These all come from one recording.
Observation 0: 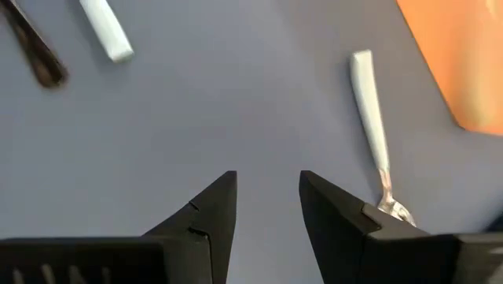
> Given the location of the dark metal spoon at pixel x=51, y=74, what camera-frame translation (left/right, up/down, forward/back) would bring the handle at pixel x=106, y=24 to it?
Left by 3.8 cm, down by 3.0 cm and forward by 0.5 cm.
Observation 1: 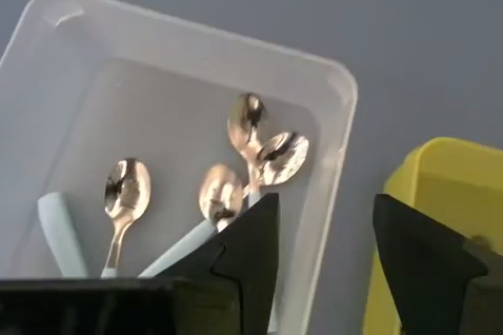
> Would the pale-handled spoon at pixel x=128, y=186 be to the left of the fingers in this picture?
Yes.
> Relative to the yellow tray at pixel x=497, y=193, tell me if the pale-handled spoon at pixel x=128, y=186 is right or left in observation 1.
Left.
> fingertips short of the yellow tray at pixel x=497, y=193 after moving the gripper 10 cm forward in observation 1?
Yes.
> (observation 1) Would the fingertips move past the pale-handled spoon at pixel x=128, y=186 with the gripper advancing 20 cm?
Yes.
